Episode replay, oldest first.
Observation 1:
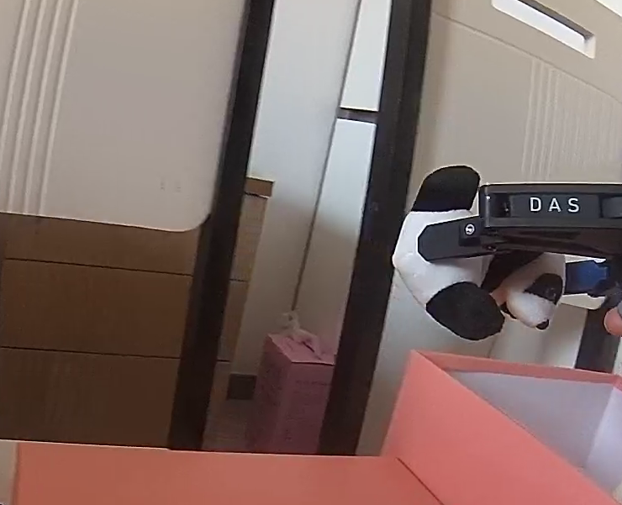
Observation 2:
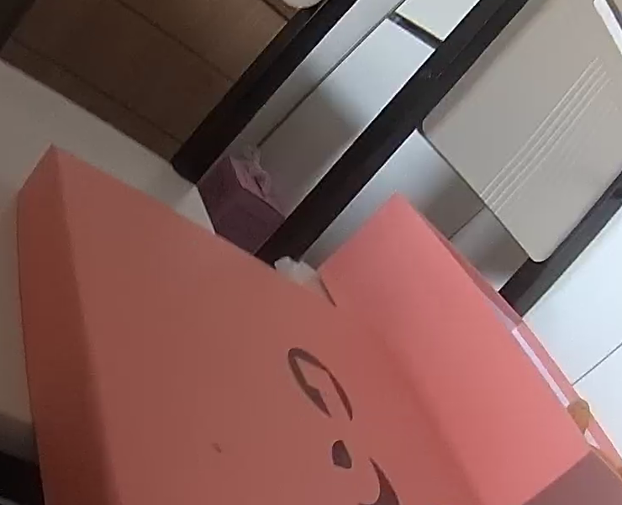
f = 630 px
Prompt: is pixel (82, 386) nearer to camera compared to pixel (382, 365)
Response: yep

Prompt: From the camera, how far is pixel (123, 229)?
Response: 30.2 cm

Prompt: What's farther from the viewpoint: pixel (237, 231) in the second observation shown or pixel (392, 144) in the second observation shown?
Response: pixel (237, 231) in the second observation shown

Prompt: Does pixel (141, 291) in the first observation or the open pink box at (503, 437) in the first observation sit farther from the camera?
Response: pixel (141, 291) in the first observation

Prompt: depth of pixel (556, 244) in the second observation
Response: 80.0 cm

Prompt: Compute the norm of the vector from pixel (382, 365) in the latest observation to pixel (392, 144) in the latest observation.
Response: 25.5 cm

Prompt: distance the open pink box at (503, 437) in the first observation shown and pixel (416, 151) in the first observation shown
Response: 25.4 cm

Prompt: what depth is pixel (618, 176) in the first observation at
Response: 66.1 cm

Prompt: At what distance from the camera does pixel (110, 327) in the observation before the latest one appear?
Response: 97.2 cm

